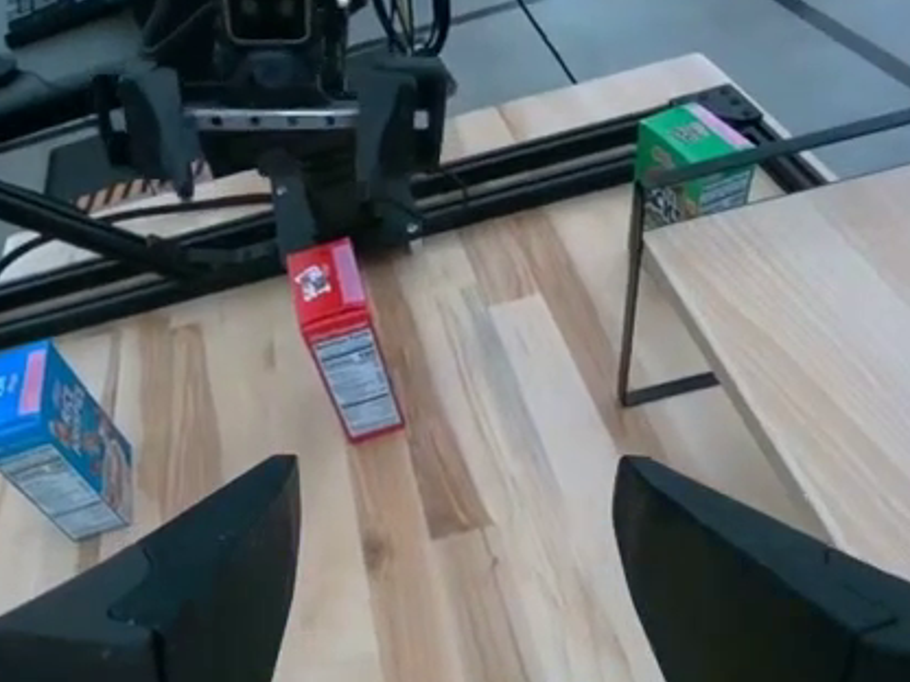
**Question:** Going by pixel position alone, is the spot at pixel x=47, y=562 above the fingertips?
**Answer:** no

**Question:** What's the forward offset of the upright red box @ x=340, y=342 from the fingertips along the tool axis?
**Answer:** ~31.1 cm

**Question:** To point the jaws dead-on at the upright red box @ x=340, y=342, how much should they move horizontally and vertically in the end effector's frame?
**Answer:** 4.5 cm left; 8.1 cm down

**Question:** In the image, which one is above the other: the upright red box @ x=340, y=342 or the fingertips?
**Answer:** the upright red box @ x=340, y=342

